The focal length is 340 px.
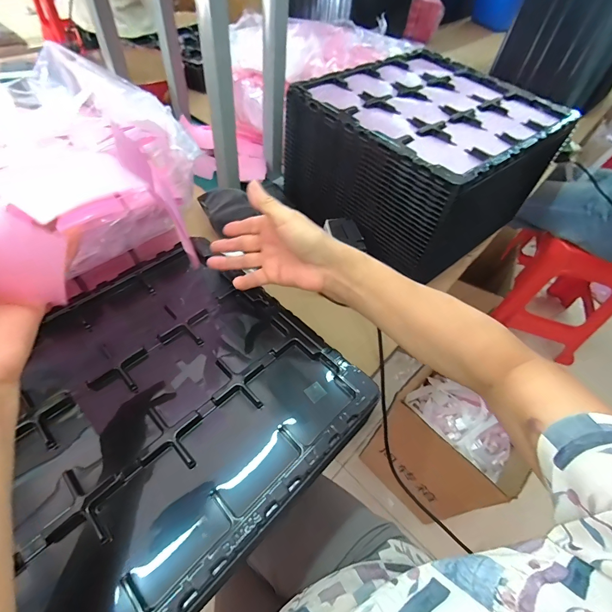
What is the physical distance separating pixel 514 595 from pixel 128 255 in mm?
561

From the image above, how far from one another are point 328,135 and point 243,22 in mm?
443

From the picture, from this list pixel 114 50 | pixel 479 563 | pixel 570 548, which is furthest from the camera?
pixel 114 50

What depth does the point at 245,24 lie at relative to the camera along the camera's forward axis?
732 mm

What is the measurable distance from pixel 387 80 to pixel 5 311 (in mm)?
653

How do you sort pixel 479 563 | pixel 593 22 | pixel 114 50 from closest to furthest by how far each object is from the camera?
pixel 479 563 → pixel 114 50 → pixel 593 22

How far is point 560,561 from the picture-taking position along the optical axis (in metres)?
0.227

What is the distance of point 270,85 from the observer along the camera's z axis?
60.7cm

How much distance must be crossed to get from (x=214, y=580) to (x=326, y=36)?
0.830 meters

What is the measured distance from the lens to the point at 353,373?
378 mm

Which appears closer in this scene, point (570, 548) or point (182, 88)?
point (570, 548)

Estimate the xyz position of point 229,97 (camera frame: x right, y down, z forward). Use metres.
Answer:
(-0.118, -0.321, 0.524)

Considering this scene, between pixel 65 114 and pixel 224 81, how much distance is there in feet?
0.764

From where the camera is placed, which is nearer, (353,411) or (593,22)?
(353,411)

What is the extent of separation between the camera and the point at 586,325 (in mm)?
1160

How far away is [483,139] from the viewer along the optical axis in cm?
49.9

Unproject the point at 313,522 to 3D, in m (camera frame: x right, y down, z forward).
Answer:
(0.010, 0.307, 0.482)

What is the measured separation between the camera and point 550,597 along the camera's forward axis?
8.21 inches

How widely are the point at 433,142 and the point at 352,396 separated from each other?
378 mm

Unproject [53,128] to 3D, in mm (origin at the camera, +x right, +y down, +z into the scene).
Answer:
(-368, -259, 494)

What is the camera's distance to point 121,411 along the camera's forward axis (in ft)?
1.562

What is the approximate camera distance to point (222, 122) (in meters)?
0.552

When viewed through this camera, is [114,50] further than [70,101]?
Yes
